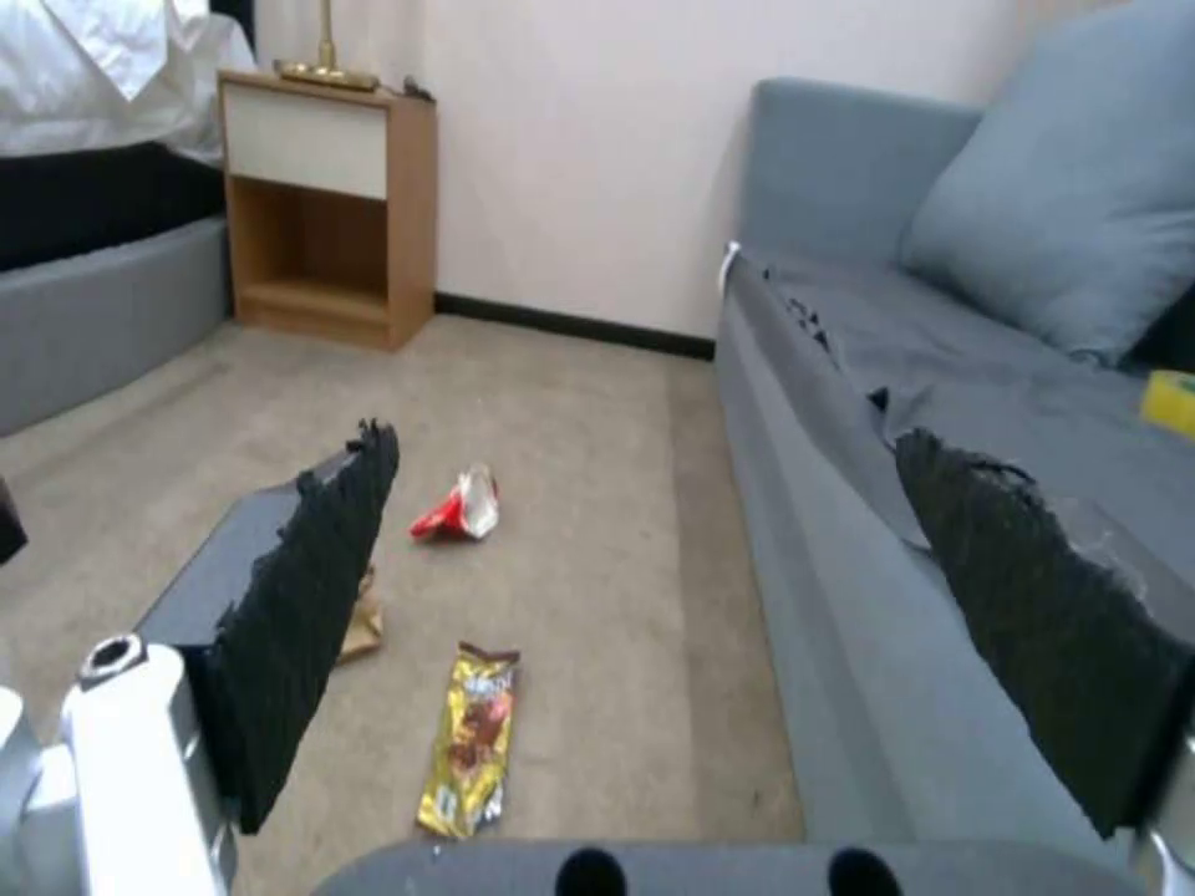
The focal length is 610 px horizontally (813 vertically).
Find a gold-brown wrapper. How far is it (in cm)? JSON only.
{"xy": [471, 751], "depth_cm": 63.0}
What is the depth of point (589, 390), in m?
1.466
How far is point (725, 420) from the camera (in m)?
1.320
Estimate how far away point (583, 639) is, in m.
0.800
